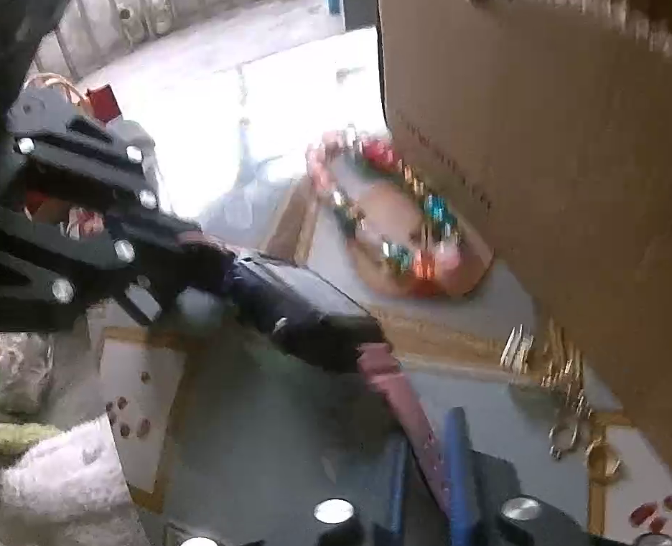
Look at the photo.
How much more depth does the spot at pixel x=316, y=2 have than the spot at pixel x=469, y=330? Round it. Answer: roughly 1.68 meters
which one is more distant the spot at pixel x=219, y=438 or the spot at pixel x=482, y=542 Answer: the spot at pixel x=219, y=438
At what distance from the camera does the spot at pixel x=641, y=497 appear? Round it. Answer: roughly 0.11 meters
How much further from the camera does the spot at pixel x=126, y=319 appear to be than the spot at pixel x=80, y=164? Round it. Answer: roughly 0.05 meters
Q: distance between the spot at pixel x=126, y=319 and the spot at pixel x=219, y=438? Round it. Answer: roughly 0.08 meters
